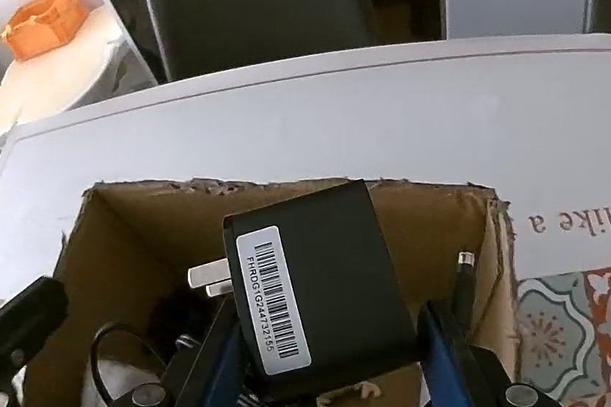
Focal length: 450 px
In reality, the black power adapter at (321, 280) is 4.0 centimeters wide.
